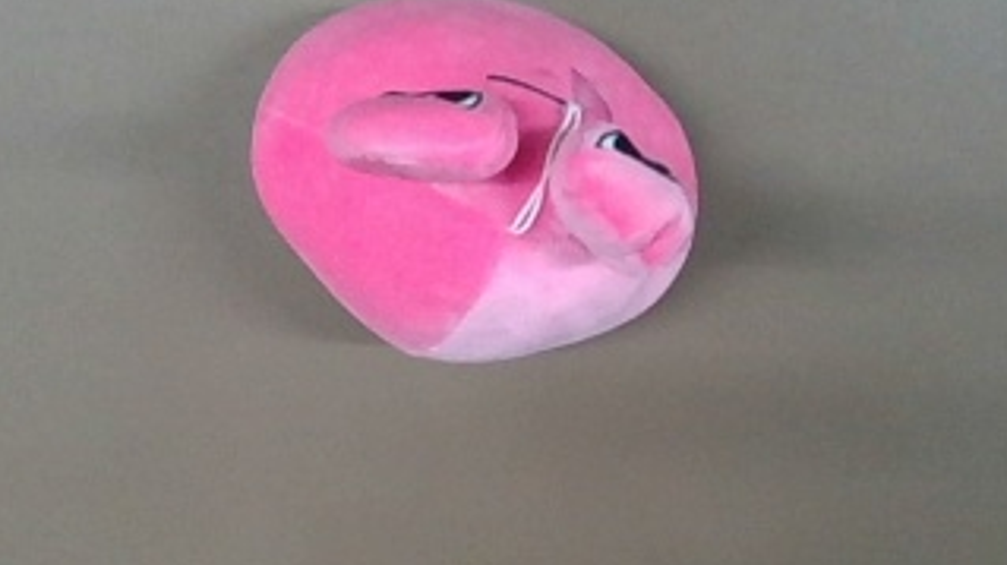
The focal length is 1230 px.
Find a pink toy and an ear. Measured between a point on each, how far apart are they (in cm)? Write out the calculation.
Pink toy: pixel (475, 172), depth ≈ 39.5 cm
Ear: pixel (421, 137), depth ≈ 39.2 cm
Difference in the image plane ≈ 2.0 cm
Depth difference = 39.5 - 39.2 = 0.3 cm
Distance = sqrt(difference in the image plane^2 + depth difference^2) = sqrt(2.0^2 + 0.3^2) = 2.0 cm
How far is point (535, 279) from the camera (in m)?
0.449
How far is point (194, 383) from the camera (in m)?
0.599
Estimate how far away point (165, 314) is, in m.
0.592
